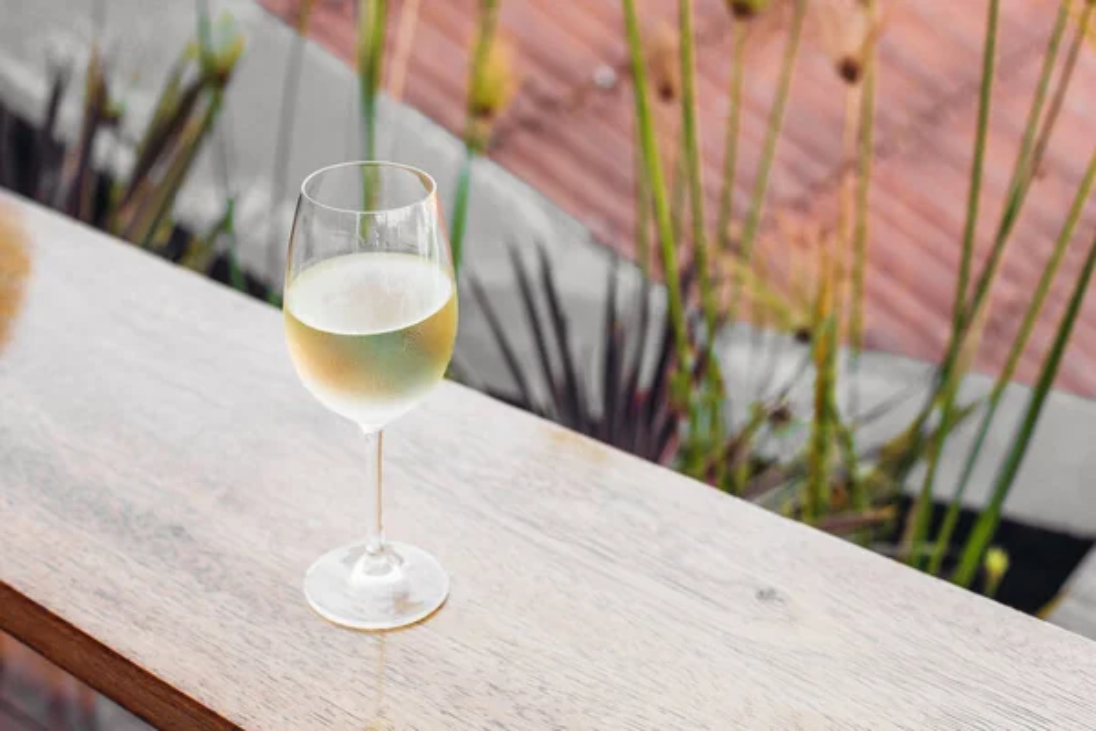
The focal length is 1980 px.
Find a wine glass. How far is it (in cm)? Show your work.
Position in the image: (371, 357)
Endpoints: (368, 163), (379, 627)
Apparent size = sqrt((379 - 368)^2 + (627 - 163)^2) = 464 px
Real size: about 21.2 cm
Distance = focal length * real size / apparent size = 1980 * 21.2 / 464 = 90.5 cm
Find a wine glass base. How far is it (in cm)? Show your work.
Position in the image: (377, 585)
Endpoints: (305, 587), (448, 583)
Apparent size = sqrt((448 - 305)^2 + (587 - 583)^2) = 143 px
Real size: about 6.9 cm
Distance = focal length * real size / apparent size = 1980 * 6.9 / 143 = 95.5 cm
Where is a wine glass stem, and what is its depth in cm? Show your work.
Position in the image: (373, 490)
Endpoints: (373, 430), (375, 554)
Apparent size = sqrt((375 - 373)^2 + (554 - 430)^2) = 124 px
Real size: about 6.0 cm
Distance = focal length * real size / apparent size = 1980 * 6.0 / 124 = 95.8 cm
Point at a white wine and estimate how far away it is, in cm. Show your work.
Position in the image: (371, 331)
Endpoints: (305, 386), (446, 273)
Apparent size = sqrt((446 - 305)^2 + (386 - 273)^2) = 181 px
Real size: about 8.2 cm
Distance = focal length * real size / apparent size = 1980 * 8.2 / 181 = 89.7 cm
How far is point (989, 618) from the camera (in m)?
0.97
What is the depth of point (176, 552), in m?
0.98
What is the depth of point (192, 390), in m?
1.10
